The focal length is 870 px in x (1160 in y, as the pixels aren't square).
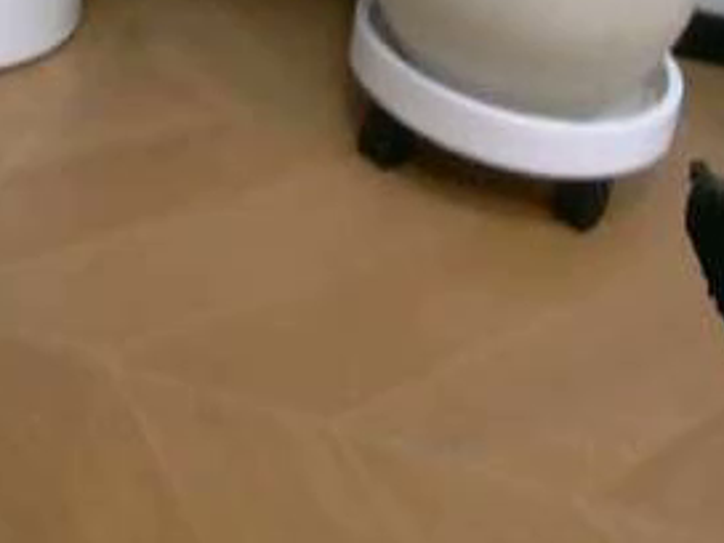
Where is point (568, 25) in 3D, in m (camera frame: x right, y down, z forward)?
(0.206, -0.189, 0.906)

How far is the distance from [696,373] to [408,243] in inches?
11.52

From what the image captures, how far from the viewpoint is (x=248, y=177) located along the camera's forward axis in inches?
39.23

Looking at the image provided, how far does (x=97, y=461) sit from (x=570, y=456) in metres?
0.403

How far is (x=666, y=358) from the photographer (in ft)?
2.967

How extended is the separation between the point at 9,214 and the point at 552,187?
2.107 feet

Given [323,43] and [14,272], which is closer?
[14,272]

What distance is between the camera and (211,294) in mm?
845

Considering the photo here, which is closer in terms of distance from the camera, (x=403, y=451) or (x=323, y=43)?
(x=403, y=451)

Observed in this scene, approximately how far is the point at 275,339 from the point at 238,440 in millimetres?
112

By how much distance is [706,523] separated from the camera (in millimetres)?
764

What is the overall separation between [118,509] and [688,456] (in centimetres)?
49.5

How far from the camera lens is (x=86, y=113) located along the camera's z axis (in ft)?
3.405

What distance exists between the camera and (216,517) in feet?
2.188

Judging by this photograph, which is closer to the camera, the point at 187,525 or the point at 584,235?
the point at 187,525

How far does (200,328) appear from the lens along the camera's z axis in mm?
806

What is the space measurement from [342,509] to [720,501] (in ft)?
1.066

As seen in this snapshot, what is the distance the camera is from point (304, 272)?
2.931ft

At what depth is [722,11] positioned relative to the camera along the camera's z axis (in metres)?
1.435

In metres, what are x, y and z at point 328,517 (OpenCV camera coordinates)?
(-0.029, 0.143, 0.689)

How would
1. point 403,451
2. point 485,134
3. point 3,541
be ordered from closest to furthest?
point 3,541
point 403,451
point 485,134

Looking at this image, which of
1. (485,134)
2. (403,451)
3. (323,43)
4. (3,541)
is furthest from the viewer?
(323,43)

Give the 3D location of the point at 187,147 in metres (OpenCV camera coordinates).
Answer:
(-0.211, -0.111, 1.017)
